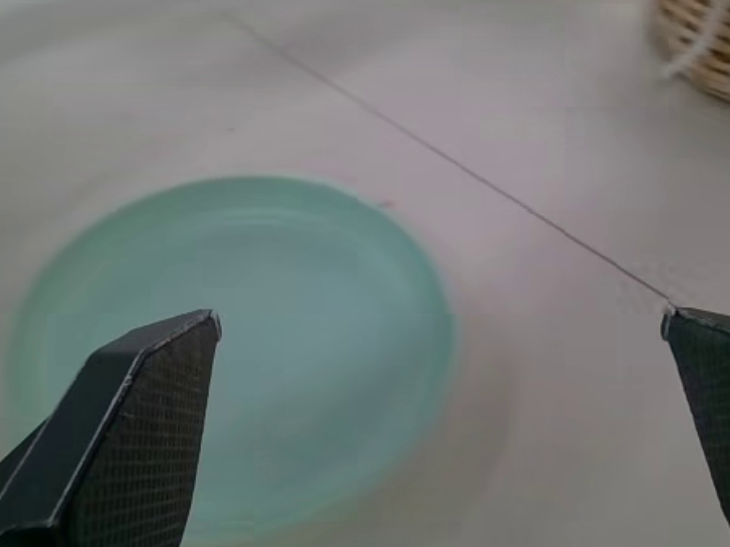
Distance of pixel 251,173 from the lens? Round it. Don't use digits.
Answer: thirty-seven centimetres
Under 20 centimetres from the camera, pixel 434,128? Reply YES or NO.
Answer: NO
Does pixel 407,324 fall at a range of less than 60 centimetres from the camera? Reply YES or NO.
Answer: YES
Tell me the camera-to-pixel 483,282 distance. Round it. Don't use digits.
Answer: thirty-two centimetres
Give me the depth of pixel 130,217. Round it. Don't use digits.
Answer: thirty-one centimetres
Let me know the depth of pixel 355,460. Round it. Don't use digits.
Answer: twenty-four centimetres
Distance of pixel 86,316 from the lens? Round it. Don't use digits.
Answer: twenty-eight centimetres
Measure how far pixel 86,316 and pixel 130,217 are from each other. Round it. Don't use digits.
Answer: six centimetres
